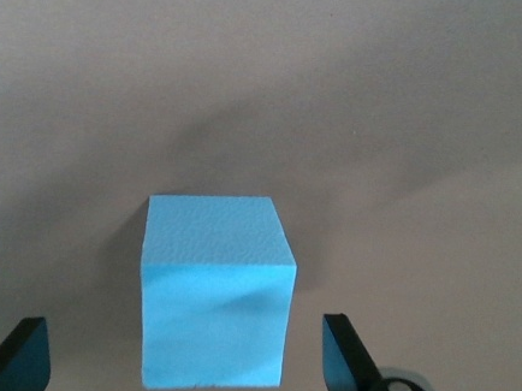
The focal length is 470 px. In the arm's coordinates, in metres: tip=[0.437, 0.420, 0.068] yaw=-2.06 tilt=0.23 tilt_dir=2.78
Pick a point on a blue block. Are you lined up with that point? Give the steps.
Blue block: pixel (214, 291)
Spot straight below the gripper: (186, 315)
Offset right in the image ≈ 0.010 m
Offset up in the image ≈ 0.010 m
Image right, in the arm's axes = (cos(yaw), sin(yaw)) = (cos(-2.06), sin(-2.06)) = (-0.470, -0.883)
Image up, in the arm's axes = (-sin(yaw), cos(yaw)) = (0.883, -0.470)
Move = offset right × image right + offset up × image up = 0.010 × (-0.470, -0.883) + 0.010 × (0.883, -0.470) = (0.004, -0.014) m
New position = tip + move = (0.437, 0.420) + (0.004, -0.014) = (0.441, 0.406) m
Distance to move = √(0.004² + (-0.014)²) = 0.015 m
Lined up (within 0.02 m)? 0.015 < 0.02, so yes
